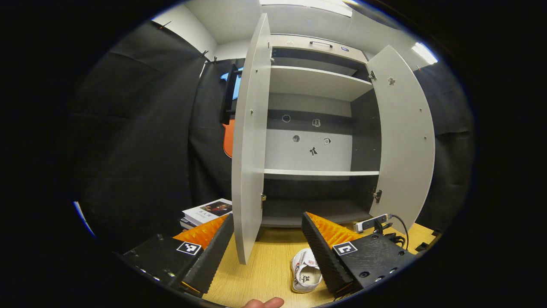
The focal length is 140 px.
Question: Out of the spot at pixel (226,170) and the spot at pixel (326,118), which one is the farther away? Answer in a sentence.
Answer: Of the spot at pixel (226,170) and the spot at pixel (326,118), the more remote from the camera is the spot at pixel (226,170).

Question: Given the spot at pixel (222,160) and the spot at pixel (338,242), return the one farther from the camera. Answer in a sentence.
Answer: Of the two, the spot at pixel (222,160) and the spot at pixel (338,242), the farther is the spot at pixel (222,160).

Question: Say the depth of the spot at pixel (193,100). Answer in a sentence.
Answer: The spot at pixel (193,100) is at a depth of 30.2 in.

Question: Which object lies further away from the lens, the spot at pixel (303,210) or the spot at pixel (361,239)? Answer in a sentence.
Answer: In terms of distance to the camera, between the spot at pixel (303,210) and the spot at pixel (361,239) the larger belongs to the spot at pixel (303,210).

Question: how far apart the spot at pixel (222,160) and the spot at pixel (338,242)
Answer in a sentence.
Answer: The spot at pixel (338,242) lies at a distance from the spot at pixel (222,160) of about 32.8 in.

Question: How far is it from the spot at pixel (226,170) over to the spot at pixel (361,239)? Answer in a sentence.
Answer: The straight-line distance between the spot at pixel (226,170) and the spot at pixel (361,239) is 33.2 in.

